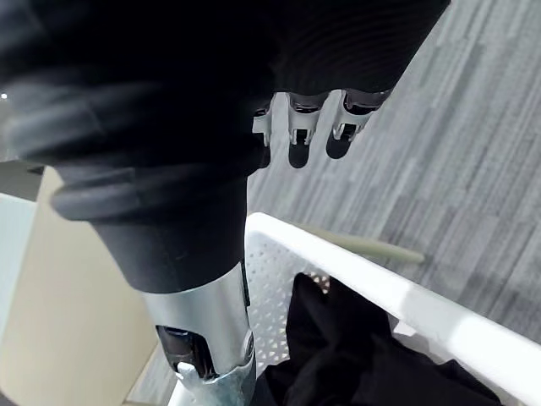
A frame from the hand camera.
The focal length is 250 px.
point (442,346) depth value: 12 cm.
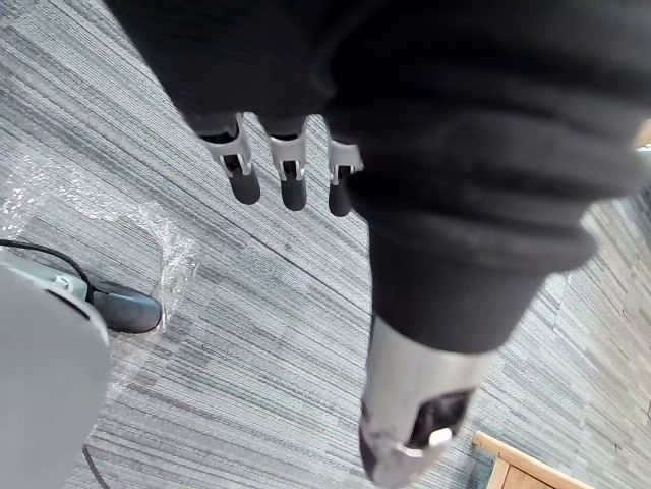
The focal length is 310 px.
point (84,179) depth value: 45 cm.
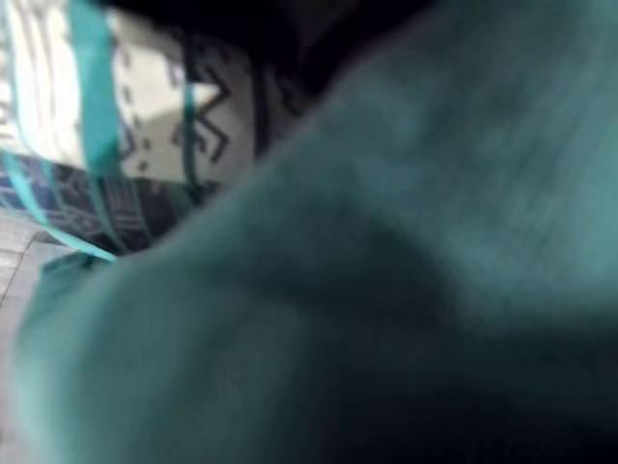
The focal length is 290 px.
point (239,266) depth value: 6 cm.
